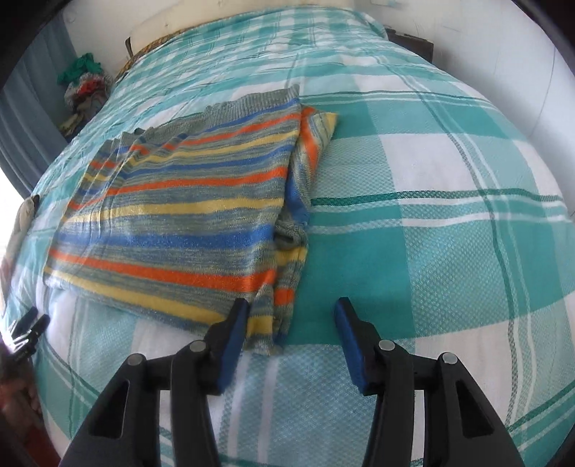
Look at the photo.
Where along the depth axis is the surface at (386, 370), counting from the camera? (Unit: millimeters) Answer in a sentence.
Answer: From the look of it, the surface at (386, 370) is 63 millimeters from the camera.
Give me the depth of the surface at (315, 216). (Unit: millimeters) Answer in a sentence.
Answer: The camera sees the surface at (315, 216) at a depth of 140 millimeters.
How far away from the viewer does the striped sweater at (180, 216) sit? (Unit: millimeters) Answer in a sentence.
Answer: The striped sweater at (180, 216) lies at roughly 153 millimeters from the camera.
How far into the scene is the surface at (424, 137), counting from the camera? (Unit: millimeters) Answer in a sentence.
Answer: The camera sees the surface at (424, 137) at a depth of 157 millimeters.
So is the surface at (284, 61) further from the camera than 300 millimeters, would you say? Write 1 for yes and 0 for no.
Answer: 1
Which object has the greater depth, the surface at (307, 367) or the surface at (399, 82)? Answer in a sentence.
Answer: Of the surface at (307, 367) and the surface at (399, 82), the more distant from the viewpoint is the surface at (399, 82).
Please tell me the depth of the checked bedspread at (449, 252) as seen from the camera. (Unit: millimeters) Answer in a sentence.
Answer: The photo places the checked bedspread at (449, 252) at a depth of 109 millimeters.
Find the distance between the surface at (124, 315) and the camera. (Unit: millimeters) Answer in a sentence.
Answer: The depth of the surface at (124, 315) is 118 millimeters.
